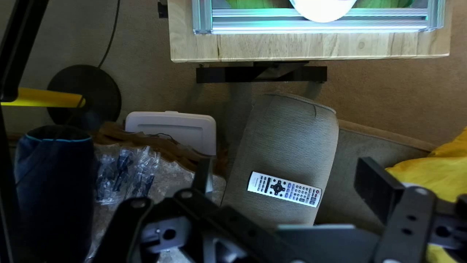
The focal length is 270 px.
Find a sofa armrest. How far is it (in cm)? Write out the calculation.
Pixel: (291, 139)
Edge pixels: (238, 147), (328, 176)
Size in pixels = sqrt((328 - 238)**2 + (176 - 147)**2) = 95 px
Physical size ~ 25.9 cm
Depth = focal length * physical size / size in pixels = 270 * 25.9 / 95 = 73.6 cm
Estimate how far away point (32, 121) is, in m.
1.41
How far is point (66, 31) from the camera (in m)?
1.37
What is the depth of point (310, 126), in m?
0.70
